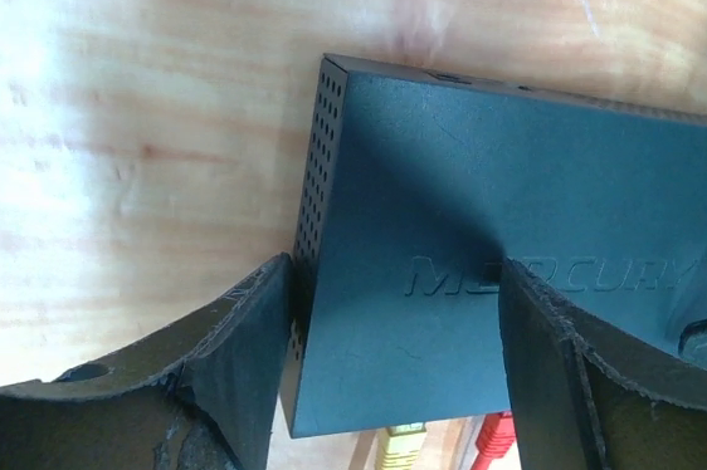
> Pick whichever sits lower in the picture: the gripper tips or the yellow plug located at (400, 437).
The yellow plug located at (400, 437).
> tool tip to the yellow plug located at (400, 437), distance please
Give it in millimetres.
63 mm.
